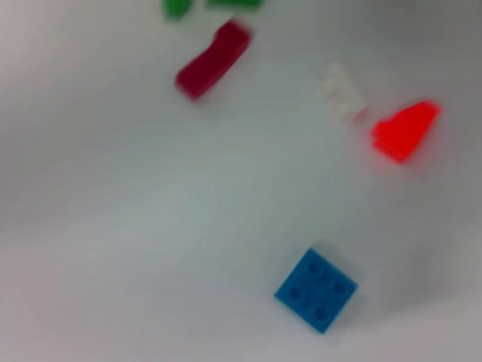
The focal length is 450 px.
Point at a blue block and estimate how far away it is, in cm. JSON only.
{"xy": [316, 290], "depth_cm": 23.4}
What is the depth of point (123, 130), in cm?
25.6
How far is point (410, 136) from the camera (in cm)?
24.3
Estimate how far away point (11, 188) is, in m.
0.25
